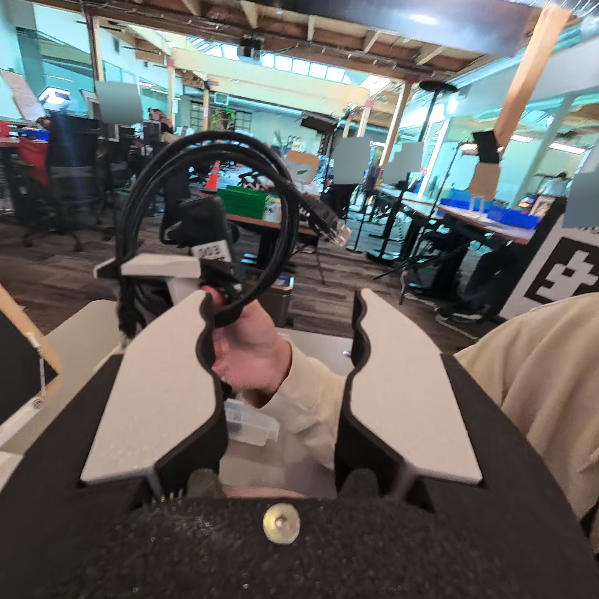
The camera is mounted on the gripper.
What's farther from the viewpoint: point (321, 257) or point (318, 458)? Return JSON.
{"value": "point (321, 257)"}
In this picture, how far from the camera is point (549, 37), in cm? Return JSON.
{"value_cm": 331.3}
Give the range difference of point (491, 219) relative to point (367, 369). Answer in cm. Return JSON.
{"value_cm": 243.6}
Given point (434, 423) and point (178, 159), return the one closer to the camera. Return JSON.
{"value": "point (434, 423)"}
